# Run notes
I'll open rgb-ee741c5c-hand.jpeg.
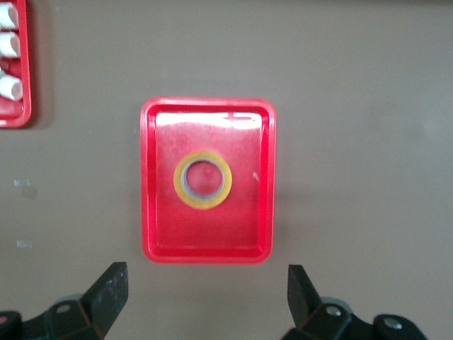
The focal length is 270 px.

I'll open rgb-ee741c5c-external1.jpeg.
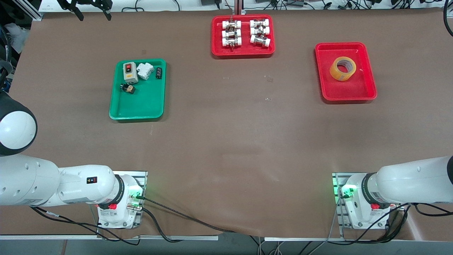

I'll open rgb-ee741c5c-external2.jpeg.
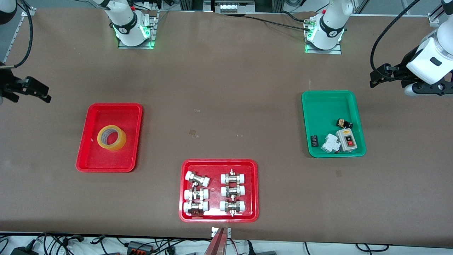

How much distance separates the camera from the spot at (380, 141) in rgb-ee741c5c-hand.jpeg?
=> Approximately 0.576 m
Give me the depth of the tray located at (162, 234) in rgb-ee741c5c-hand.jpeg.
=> Approximately 0.582 m
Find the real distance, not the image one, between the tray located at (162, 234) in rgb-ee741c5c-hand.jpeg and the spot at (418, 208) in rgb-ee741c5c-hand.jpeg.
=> Approximately 0.556 m
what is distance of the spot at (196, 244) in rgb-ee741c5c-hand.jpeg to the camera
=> Approximately 0.587 m
